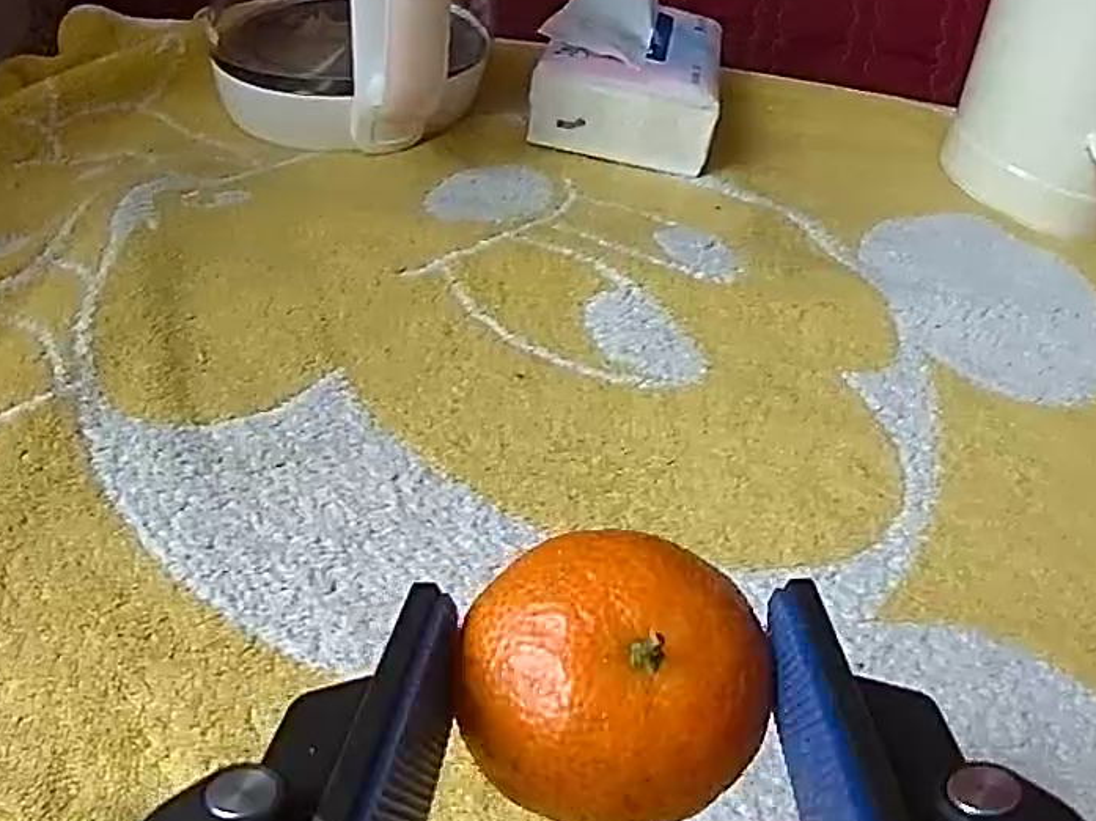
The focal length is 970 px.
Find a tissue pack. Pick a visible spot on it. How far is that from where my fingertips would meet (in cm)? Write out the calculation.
Where the fingertips would meet: at (609, 612), depth: about 13.1 cm
Tissue pack: at (625, 77), depth: about 46.8 cm
Ahead = object depth - fingertip depth = 46.8 - 13.1 = 33.7 cm
Right of the fingertips: about 0.7 cm
Down from the fingertips: about -17.5 cm
Distance = sqrt(ahead^2 + right^2 + down^2) = sqrt(33.7^2 + 0.7^2 + (-17.5)^2) = 38.0 cm
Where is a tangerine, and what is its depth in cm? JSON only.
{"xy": [617, 659], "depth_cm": 10.4}
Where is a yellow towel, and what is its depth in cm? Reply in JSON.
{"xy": [101, 439], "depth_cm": 27.7}
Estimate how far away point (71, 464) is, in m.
0.267
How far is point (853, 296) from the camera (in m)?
0.408
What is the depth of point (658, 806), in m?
0.104
